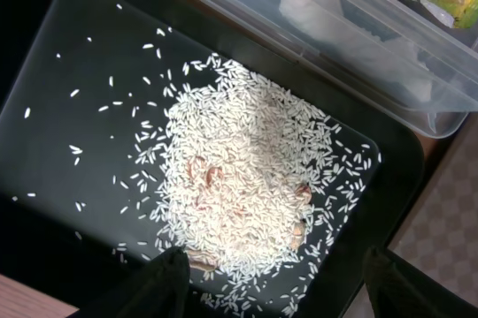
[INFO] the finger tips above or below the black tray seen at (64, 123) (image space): below
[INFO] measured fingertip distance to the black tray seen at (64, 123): 7.2 inches
